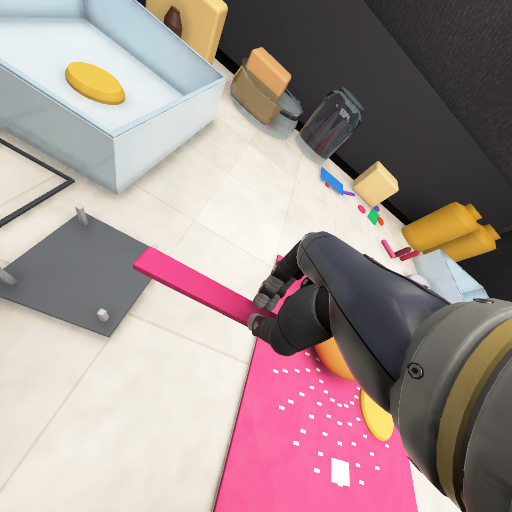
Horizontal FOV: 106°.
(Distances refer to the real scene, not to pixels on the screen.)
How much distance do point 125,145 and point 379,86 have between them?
1.610m

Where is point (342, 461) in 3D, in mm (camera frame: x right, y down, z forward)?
(212, 505, 465)

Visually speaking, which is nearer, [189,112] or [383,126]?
[189,112]

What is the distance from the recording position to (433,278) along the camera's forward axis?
1214 millimetres

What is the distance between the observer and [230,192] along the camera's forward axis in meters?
0.710

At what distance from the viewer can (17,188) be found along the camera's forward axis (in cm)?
38.8

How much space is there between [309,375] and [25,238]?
71.1 centimetres

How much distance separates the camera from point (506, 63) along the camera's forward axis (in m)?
1.087

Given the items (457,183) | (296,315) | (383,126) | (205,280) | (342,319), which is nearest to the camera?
(342,319)

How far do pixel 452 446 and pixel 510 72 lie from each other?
2.111 metres

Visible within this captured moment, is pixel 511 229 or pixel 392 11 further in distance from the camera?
pixel 511 229

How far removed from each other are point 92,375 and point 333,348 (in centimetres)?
51.9

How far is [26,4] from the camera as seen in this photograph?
561mm

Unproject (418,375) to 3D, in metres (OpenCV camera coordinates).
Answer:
(0.043, 0.032, 0.050)

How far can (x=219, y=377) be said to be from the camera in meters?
0.423

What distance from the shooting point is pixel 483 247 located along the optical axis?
1348mm

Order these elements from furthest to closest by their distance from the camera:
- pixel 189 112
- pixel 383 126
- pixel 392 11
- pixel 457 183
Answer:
1. pixel 457 183
2. pixel 383 126
3. pixel 392 11
4. pixel 189 112

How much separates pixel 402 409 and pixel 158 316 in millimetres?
452

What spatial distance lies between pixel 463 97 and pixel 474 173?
55.7 centimetres

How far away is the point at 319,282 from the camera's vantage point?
0.336ft

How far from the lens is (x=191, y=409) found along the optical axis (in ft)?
1.227

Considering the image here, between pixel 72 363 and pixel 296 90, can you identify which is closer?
pixel 72 363

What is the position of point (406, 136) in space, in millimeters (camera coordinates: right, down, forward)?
(1100, -873, 1384)
